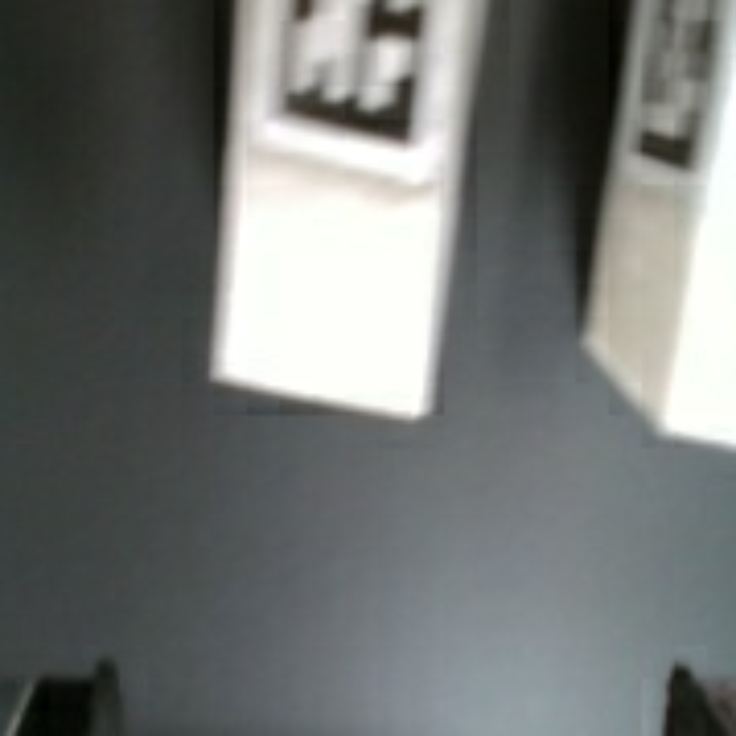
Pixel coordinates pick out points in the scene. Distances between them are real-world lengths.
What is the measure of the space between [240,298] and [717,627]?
0.361ft

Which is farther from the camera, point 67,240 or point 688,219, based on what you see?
point 67,240

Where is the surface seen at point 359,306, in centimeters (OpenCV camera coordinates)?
(-0.1, -0.5, 9.1)

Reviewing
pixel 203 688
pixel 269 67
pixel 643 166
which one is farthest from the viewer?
pixel 203 688

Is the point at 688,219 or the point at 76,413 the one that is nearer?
the point at 688,219

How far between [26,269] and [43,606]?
0.038m

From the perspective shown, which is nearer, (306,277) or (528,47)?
(306,277)

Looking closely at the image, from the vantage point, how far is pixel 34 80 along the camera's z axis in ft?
0.367

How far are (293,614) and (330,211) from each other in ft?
0.194

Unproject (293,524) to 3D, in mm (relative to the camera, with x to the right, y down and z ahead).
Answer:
(-15, 17, 128)

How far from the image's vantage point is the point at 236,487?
0.126 meters

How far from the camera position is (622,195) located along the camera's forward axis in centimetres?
11.5

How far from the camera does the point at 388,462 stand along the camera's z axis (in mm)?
128

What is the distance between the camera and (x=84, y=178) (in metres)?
0.115

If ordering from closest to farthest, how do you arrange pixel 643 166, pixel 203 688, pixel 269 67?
pixel 269 67 → pixel 643 166 → pixel 203 688

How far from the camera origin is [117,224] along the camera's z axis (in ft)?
0.382

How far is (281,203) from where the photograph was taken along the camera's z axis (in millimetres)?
88

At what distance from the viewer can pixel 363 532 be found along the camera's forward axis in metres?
0.130

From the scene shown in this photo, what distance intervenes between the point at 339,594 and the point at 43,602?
58mm

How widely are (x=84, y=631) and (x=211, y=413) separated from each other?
36 mm

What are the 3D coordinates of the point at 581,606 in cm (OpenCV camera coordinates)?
(4.4, 2.8, 13.6)

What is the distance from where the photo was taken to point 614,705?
140 millimetres
